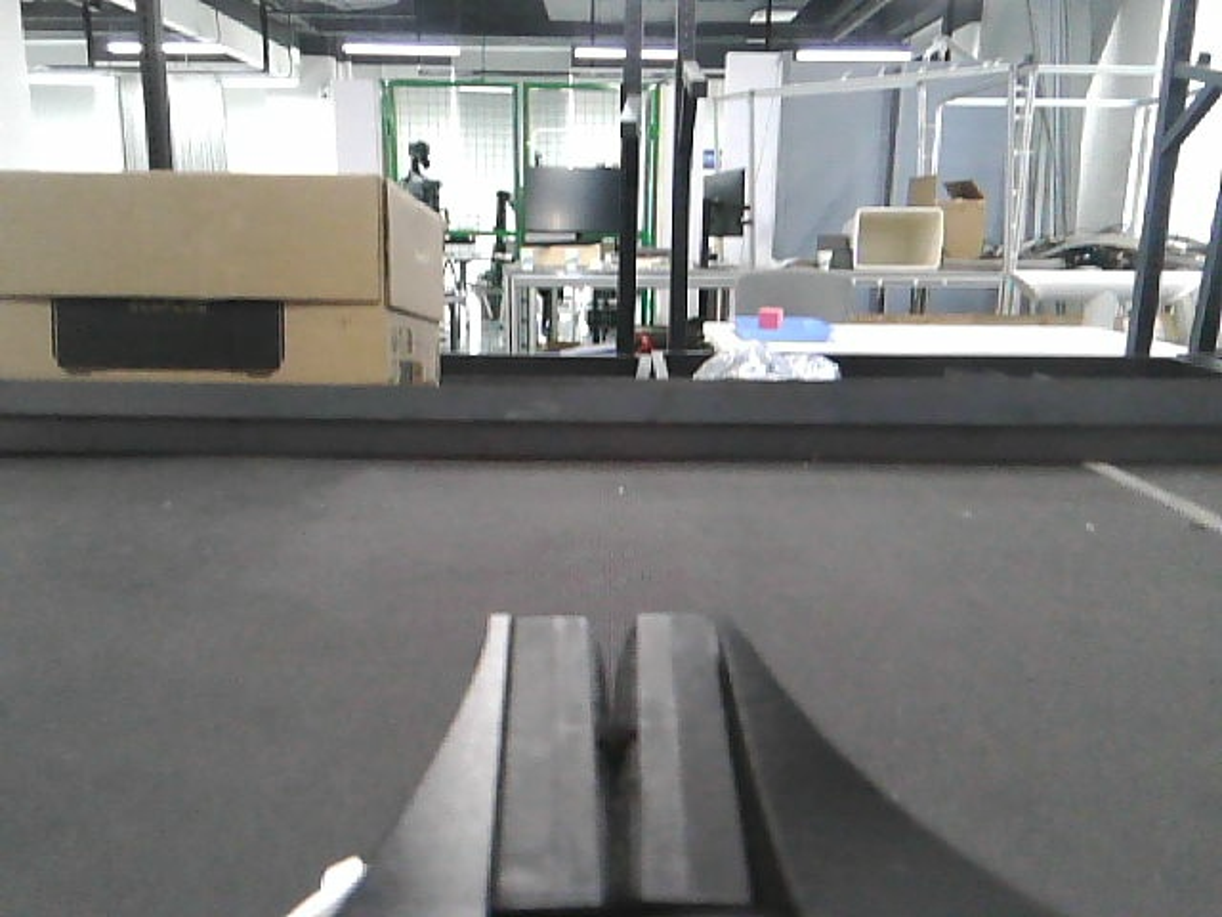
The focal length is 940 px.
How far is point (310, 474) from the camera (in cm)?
92.2
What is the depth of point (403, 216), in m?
1.016
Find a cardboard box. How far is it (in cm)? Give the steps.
Position in the image: (333, 256)
Opposite edges: (219, 379), (223, 174)
Apparent size = sqrt((223 - 219)**2 + (379 - 174)**2) = 205 px
True size ~ 20.9 cm
Distance from the camera = focal length * true size / apparent size = 940 * 20.9 / 205 = 95.8 cm
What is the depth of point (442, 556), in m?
0.706
